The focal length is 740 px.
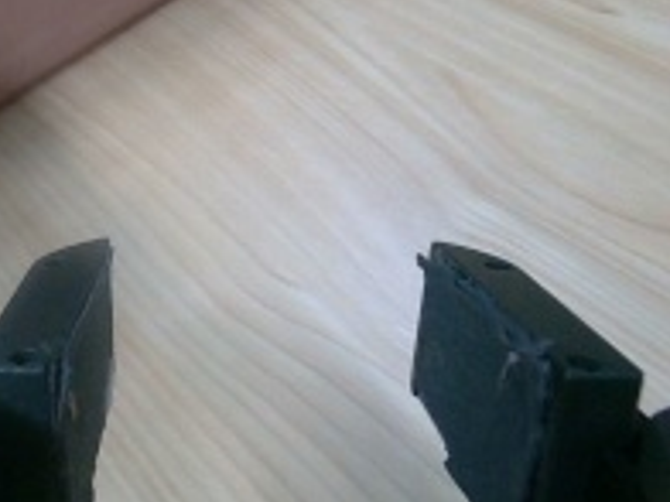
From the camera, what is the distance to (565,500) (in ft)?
0.26

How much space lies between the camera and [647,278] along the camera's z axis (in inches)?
8.88

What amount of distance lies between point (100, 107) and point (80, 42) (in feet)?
0.11

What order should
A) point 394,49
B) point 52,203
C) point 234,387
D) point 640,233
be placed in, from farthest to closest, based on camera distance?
point 394,49 → point 52,203 → point 640,233 → point 234,387

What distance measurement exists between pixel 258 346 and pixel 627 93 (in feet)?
0.48

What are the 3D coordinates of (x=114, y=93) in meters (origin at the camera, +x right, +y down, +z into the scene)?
(-0.088, -0.063, 0.287)

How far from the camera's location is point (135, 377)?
217 millimetres

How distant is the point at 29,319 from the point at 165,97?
0.709ft

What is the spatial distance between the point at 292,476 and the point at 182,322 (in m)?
0.06

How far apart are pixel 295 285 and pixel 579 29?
0.460ft

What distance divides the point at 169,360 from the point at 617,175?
5.81 inches

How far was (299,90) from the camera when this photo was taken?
0.28m

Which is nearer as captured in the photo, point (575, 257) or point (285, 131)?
point (575, 257)

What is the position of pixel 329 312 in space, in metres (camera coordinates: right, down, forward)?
(-0.003, 0.018, 0.225)

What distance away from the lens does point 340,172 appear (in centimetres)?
25.5

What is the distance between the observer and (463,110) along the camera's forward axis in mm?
265

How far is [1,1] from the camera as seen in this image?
0.841ft

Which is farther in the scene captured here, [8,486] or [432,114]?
[432,114]

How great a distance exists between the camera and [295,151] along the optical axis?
0.26 m

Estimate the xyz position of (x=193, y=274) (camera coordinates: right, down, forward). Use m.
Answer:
(-0.046, 0.008, 0.236)

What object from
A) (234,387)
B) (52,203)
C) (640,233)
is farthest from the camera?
(52,203)

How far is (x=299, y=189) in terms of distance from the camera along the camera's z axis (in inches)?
9.92

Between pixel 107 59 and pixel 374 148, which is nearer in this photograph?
pixel 374 148
